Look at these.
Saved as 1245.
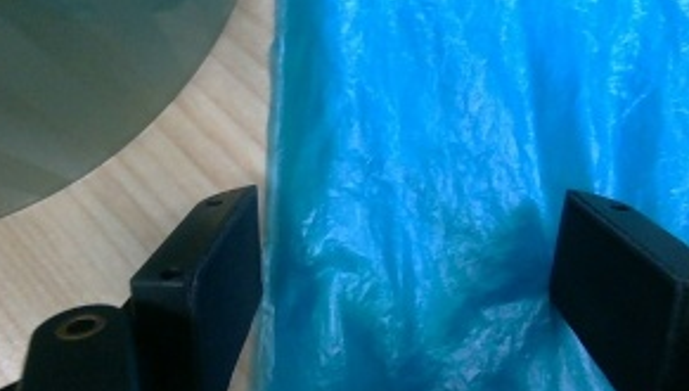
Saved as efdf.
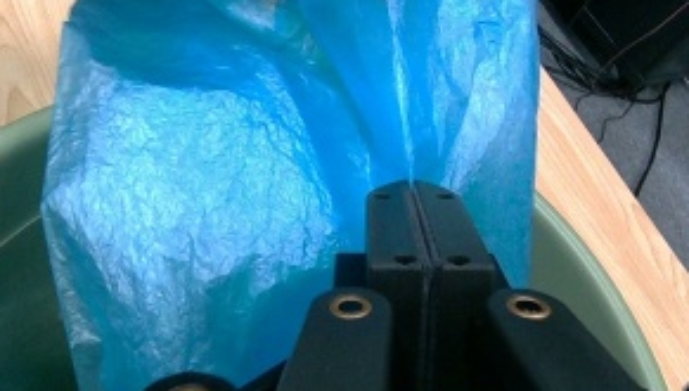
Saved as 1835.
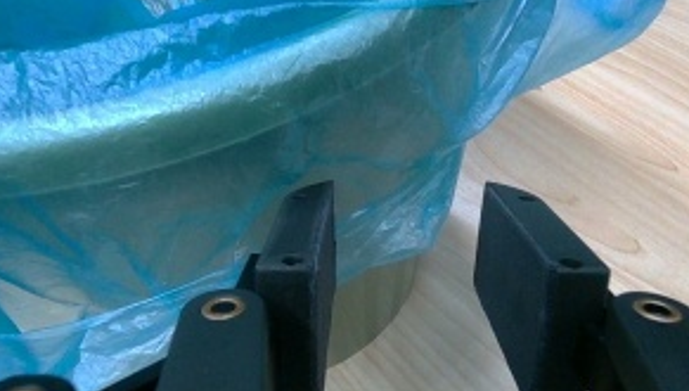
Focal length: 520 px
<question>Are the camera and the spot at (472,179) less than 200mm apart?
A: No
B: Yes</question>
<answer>A</answer>
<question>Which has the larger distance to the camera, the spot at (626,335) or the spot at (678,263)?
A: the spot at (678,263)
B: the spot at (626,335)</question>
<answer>A</answer>
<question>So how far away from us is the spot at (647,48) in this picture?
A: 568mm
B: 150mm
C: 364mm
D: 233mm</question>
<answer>C</answer>
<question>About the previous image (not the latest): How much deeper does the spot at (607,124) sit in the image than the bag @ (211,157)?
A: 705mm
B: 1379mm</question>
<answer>B</answer>
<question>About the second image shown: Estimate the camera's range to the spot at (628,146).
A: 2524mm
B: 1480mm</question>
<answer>B</answer>
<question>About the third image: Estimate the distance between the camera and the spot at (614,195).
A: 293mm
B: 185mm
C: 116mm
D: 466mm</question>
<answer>A</answer>
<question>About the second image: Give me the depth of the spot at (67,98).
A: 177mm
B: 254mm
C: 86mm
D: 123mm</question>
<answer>D</answer>
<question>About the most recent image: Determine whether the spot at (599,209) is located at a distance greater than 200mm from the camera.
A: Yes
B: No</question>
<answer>A</answer>
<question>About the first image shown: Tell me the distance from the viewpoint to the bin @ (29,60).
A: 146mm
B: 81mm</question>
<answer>B</answer>
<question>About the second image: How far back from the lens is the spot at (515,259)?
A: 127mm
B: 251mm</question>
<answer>A</answer>
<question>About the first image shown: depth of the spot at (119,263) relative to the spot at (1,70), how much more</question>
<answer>30mm</answer>
